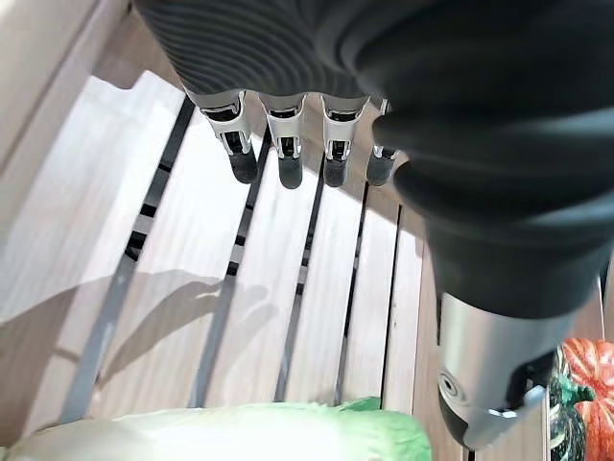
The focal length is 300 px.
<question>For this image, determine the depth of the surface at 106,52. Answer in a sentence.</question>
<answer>From the viewpoint of this photo, the surface at 106,52 is 8.8 inches away.</answer>
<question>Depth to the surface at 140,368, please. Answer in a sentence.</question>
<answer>From where the picture was taken, the surface at 140,368 is about 8.8 inches away.</answer>
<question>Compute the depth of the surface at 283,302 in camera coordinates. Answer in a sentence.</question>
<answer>From the viewpoint of this photo, the surface at 283,302 is 12.3 inches away.</answer>
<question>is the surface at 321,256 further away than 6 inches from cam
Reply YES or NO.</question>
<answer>YES.</answer>
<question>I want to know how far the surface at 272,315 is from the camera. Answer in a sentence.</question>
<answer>Looking through the camera, the surface at 272,315 is about 11.9 inches away.</answer>
